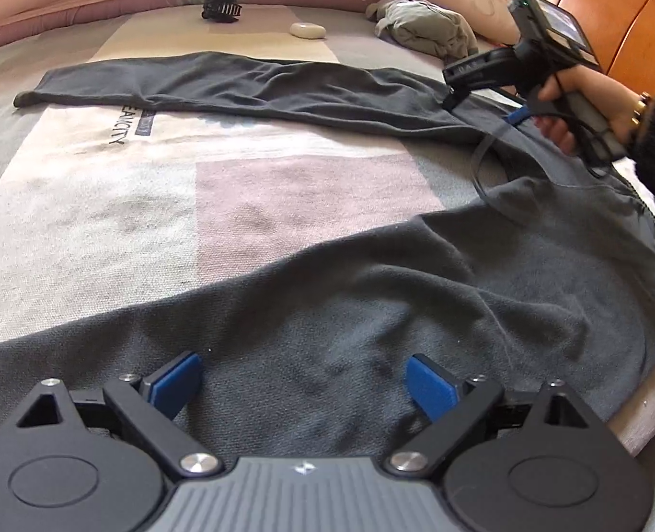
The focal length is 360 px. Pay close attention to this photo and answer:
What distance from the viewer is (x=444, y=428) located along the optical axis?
0.073 m

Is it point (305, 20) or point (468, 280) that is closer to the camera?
point (468, 280)

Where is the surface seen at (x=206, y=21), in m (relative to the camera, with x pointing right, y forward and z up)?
(-0.207, 0.501, 0.438)

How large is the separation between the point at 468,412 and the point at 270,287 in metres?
0.114

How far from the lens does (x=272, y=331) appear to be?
16.2cm

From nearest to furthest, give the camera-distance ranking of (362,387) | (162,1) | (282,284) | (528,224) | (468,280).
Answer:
(362,387)
(282,284)
(468,280)
(528,224)
(162,1)

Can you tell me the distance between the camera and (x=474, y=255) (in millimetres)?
219

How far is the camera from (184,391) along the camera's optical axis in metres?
0.123

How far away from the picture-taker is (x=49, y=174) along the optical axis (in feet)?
0.675

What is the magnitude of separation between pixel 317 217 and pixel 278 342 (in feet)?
0.301

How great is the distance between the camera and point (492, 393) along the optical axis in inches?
3.55

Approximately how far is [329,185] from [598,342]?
22.4 centimetres

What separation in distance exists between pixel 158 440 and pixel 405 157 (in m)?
0.275

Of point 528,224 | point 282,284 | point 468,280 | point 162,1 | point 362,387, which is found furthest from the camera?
point 162,1

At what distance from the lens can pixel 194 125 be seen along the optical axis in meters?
0.272

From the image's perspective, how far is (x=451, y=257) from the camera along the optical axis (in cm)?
20.7

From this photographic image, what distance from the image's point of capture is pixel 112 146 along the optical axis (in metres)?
0.237

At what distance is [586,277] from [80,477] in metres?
0.318

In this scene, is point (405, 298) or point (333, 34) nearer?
point (405, 298)

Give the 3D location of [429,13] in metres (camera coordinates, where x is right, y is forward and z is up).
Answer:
(0.182, 0.487, 0.434)

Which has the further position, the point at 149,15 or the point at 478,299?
the point at 149,15

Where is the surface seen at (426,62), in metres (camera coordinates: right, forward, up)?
(0.162, 0.490, 0.323)

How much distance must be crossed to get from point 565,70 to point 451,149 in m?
0.147
